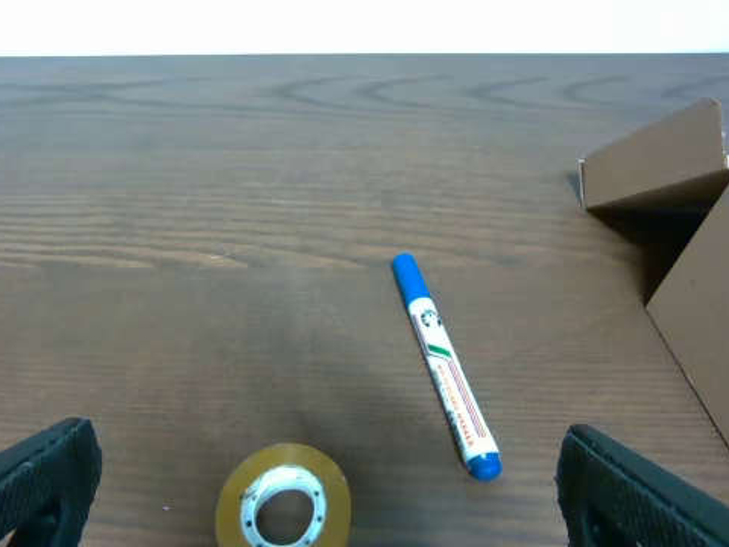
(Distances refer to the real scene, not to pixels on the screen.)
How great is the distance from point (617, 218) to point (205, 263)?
0.969 ft

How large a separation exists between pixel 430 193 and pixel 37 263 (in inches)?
11.18

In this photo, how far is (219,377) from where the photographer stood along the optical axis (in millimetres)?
261

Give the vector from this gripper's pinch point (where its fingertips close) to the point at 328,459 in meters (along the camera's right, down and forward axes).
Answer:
(-0.007, 0.048, 0.121)

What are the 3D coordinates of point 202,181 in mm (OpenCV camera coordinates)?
(-129, -73, 383)

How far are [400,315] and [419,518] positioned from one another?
11.6 cm

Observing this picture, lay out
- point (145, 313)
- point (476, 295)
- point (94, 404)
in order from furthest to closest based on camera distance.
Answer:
point (476, 295) → point (145, 313) → point (94, 404)

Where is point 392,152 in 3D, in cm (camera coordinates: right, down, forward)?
(2.3, -10.2, 42.2)

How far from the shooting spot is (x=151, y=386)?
0.834 feet

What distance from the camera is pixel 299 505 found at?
21.6 centimetres

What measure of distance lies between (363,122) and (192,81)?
196mm

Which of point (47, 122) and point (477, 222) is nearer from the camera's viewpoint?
point (477, 222)

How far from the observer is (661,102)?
19.78 inches

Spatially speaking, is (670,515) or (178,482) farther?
(178,482)

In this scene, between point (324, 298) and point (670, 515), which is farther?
point (324, 298)

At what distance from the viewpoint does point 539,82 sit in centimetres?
52.3

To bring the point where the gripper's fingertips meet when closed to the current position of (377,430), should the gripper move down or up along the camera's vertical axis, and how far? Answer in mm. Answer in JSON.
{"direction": "down", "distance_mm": 44}

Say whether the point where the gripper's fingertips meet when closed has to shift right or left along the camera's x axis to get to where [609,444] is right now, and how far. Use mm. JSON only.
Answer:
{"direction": "right", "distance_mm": 50}

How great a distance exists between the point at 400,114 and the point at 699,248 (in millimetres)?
279

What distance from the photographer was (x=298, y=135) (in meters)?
0.43

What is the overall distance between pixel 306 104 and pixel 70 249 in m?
0.26

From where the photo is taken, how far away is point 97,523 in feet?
0.68

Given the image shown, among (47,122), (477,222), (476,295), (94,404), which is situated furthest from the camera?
(47,122)

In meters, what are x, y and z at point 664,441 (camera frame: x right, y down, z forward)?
(0.146, 0.082, 0.252)

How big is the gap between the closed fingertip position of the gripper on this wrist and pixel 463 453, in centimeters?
15.5

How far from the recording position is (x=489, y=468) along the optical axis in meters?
0.22

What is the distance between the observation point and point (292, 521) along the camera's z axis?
211 mm
